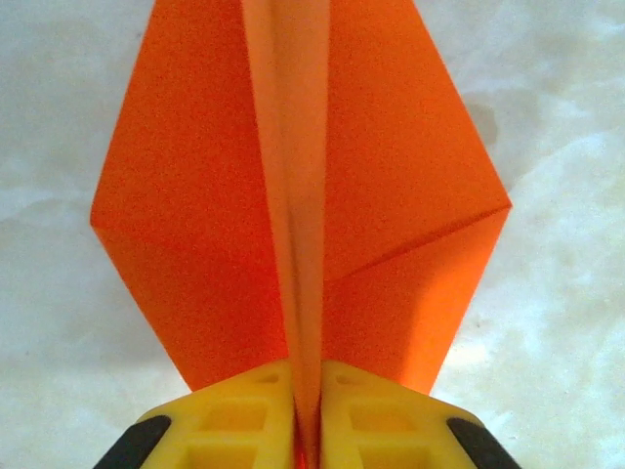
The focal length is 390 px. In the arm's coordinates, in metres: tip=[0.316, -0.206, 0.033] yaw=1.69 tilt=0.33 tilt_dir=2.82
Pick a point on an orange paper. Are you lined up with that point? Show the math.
Orange paper: pixel (237, 209)
Spot straight below the gripper: (309, 378)
Error right in the picture ≈ -0.016 m
Error up in the picture ≈ 0.041 m
Picture right, in the arm's axes = (cos(yaw), sin(yaw)) = (cos(1.69), sin(1.69)) = (-0.119, 0.993)
Picture up, in the arm's axes = (-sin(yaw), cos(yaw)) = (-0.993, -0.119)
Move = error right × picture right + error up × picture up = -0.016 × (-0.119, 0.993) + 0.041 × (-0.993, -0.119) = (-0.039, -0.021) m
Goal = tip + move = (0.316, -0.206) + (-0.039, -0.021) = (0.277, -0.227) m
Length of the move = √((-0.039)² + (-0.021)²) = 0.044 m
Lined up (within 0.02 m)? 0.044 ≥ 0.02, so no
